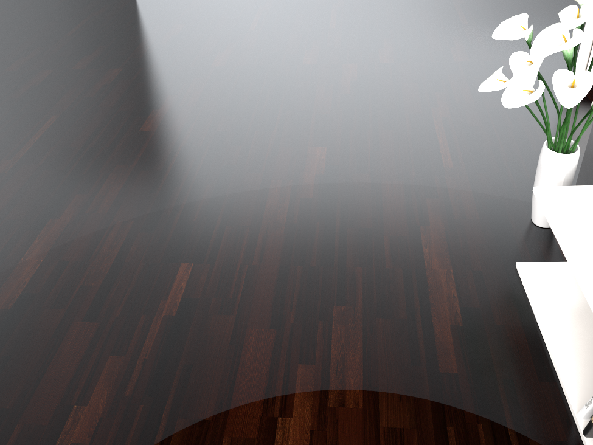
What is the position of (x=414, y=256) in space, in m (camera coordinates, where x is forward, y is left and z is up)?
(1.78, -0.39, -0.11)

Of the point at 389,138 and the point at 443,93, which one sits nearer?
the point at 389,138

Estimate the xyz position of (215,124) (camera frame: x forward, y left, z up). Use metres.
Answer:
(2.51, 0.39, 0.47)

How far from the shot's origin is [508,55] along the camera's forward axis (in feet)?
9.42

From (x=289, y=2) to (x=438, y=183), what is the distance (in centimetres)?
238

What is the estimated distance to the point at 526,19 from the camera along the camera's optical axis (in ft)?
4.67

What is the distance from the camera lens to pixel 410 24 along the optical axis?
331 cm

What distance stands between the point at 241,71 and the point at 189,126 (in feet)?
2.01

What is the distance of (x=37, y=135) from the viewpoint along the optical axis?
2.55 meters

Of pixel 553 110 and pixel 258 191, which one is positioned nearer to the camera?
pixel 258 191

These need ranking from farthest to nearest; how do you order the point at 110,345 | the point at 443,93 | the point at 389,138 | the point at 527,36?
the point at 443,93
the point at 389,138
the point at 110,345
the point at 527,36

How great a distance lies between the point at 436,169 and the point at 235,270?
91 cm

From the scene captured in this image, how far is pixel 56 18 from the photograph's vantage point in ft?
12.7

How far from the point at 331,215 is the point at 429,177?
44 centimetres

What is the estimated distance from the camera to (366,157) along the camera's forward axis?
87.4 inches

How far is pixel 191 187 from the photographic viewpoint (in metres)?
2.15

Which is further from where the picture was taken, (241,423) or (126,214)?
(126,214)

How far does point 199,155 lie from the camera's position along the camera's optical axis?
2320 millimetres

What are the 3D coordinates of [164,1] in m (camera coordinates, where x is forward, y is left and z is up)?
(4.02, 1.03, 1.72)

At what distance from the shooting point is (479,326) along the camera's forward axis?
5.11ft

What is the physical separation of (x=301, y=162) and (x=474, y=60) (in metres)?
1.31

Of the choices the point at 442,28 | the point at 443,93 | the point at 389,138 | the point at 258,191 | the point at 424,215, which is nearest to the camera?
the point at 424,215

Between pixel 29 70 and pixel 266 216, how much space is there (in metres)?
2.11
